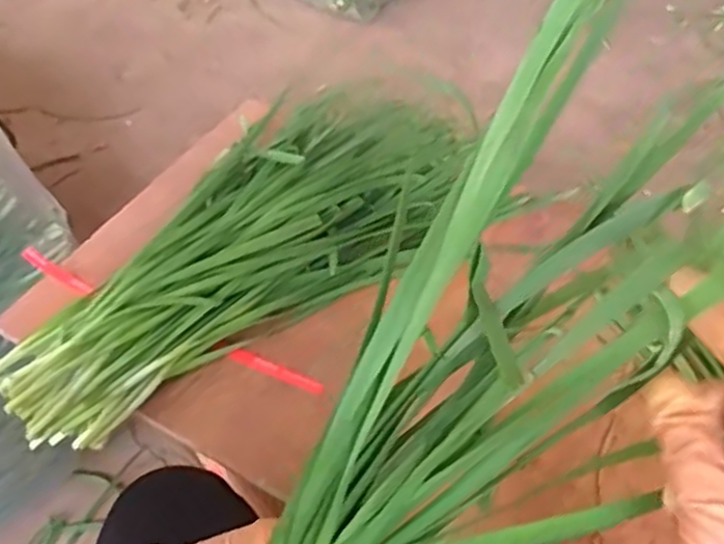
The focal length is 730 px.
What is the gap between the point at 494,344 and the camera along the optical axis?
32.9 centimetres

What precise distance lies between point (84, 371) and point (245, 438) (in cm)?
13.9

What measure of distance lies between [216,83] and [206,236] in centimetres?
117.9

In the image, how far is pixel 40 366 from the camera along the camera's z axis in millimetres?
587

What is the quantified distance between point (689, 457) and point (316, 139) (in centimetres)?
59.0

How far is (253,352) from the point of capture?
2.157 feet

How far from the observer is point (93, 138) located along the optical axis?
5.433 ft

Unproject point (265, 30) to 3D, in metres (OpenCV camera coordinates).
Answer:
(-0.235, -0.591, 1.863)

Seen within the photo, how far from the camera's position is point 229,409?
627mm

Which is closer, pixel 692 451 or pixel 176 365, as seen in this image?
pixel 692 451

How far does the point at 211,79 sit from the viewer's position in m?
1.773

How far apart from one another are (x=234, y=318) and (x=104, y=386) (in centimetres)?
12.1

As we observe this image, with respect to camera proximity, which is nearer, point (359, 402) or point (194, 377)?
point (359, 402)

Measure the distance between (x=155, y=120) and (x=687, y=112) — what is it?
1.158m

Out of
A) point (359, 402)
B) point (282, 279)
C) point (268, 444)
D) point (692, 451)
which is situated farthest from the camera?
point (282, 279)

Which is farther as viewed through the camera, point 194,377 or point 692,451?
point 194,377

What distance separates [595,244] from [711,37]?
4.957 feet

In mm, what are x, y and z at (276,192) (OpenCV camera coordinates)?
(-81, -74, 714)

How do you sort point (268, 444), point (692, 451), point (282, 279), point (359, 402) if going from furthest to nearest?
point (282, 279) → point (268, 444) → point (359, 402) → point (692, 451)

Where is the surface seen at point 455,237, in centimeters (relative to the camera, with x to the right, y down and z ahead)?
(4.2, -1.5, 32.3)

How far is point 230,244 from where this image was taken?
2.180 ft

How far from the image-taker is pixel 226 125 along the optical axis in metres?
0.895

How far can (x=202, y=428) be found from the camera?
2.041 feet
